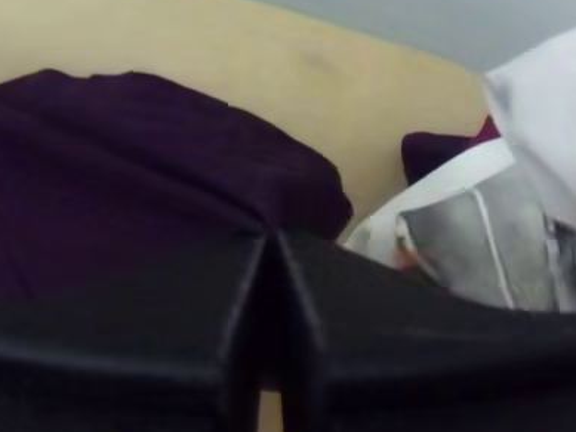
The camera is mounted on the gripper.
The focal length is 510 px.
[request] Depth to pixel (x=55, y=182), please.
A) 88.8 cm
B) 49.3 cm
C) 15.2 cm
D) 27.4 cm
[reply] D) 27.4 cm
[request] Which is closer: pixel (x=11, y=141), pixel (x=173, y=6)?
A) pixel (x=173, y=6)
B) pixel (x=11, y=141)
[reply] B) pixel (x=11, y=141)
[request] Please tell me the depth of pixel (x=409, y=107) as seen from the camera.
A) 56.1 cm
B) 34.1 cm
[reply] B) 34.1 cm
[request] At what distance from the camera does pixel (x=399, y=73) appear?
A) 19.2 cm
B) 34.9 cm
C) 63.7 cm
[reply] B) 34.9 cm
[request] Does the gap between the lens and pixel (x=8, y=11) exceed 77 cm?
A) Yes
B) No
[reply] B) No
